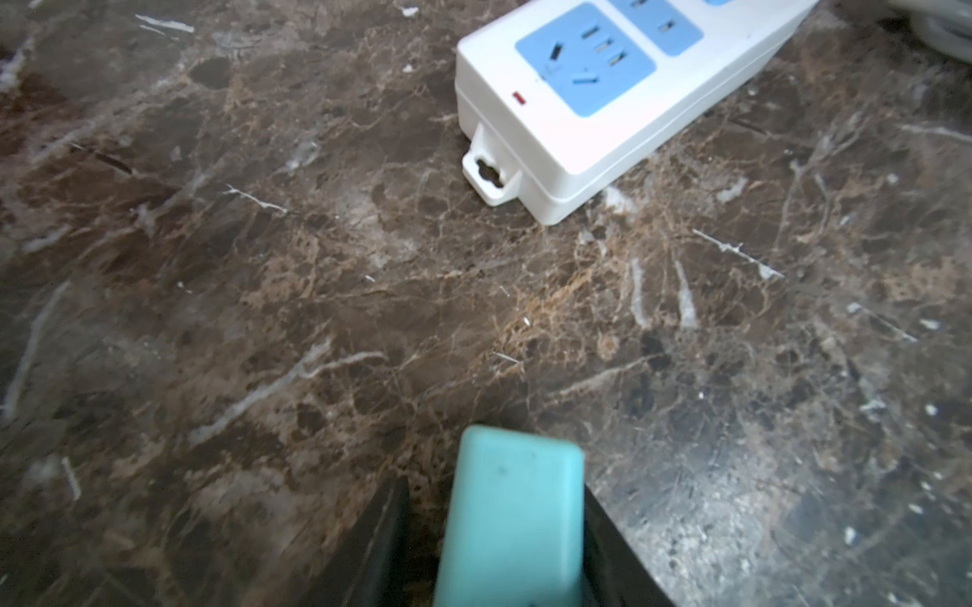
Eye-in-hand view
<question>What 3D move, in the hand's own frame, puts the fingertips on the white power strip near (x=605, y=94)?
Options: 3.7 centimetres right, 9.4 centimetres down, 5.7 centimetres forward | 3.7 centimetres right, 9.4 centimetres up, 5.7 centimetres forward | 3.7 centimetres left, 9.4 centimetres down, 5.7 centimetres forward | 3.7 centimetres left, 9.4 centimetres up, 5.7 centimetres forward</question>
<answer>3.7 centimetres right, 9.4 centimetres up, 5.7 centimetres forward</answer>
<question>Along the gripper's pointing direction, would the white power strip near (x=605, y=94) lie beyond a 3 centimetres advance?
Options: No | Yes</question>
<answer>Yes</answer>
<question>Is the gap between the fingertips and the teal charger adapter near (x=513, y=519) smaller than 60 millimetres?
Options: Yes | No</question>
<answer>Yes</answer>
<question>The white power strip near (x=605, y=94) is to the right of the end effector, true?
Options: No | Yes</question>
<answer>Yes</answer>
